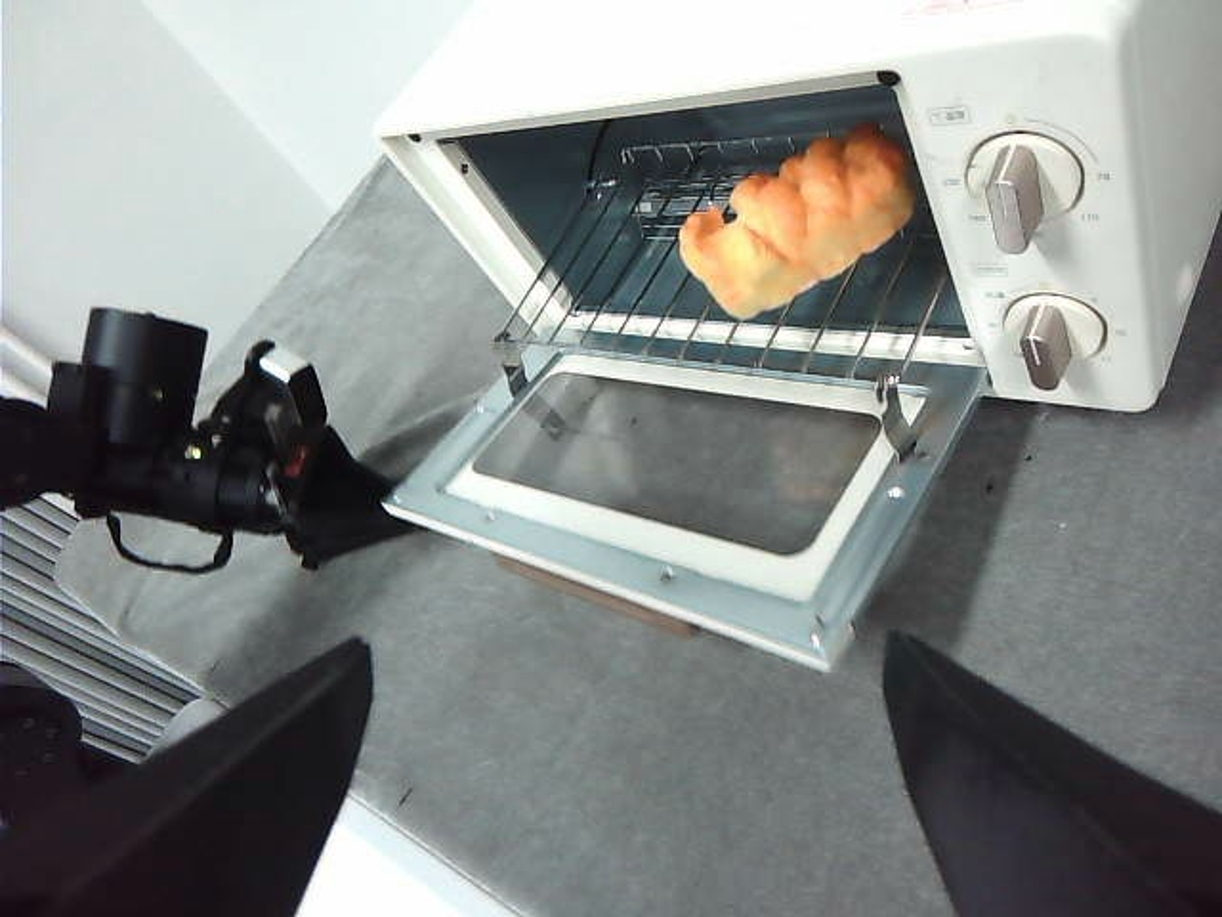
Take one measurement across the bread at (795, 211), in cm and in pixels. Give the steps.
Real size ≈ 5.0 cm
Endpoints: (776, 176), (832, 276)
Size in the image = √((832 − 776)² + (276 − 176)²) = 115 px
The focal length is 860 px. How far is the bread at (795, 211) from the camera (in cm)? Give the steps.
Distance = focal length × real size / size in the image = 860 × 5.0 / 115 = 37.4 cm
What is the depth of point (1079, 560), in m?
0.359
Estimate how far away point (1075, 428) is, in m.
0.393
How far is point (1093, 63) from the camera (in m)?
0.244
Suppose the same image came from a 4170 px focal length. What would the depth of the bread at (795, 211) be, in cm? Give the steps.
Distance = focal length × real size / size in the image = 4170 × 5.0 / 115 = 181.3 cm
